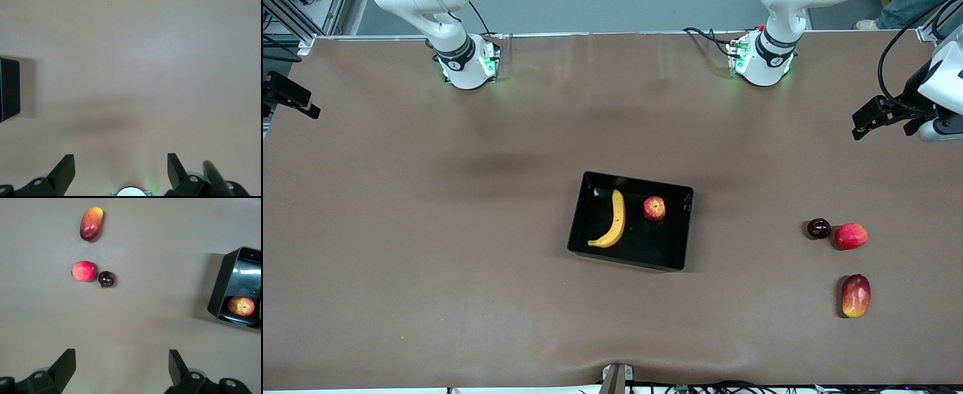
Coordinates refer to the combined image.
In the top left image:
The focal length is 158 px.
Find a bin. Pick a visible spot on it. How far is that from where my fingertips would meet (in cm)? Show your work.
Where the fingertips would meet: pixel (121, 156), depth ~ 16.4 cm
Bin: pixel (9, 90), depth ~ 58.7 cm
Ahead = object depth - fingertip depth = 58.7 - 16.4 = 42.3 cm
Right of the fingertips ~ -44.7 cm
Down from the fingertips ~ -9.0 cm
Total distance = sqrt(ahead**2 + right**2 + down**2) = sqrt(42.3**2 + (-44.7)**2 + (-9.0)**2) = 62.2 cm
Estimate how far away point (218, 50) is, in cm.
60.7
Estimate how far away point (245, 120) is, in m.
0.647
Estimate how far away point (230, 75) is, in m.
0.621
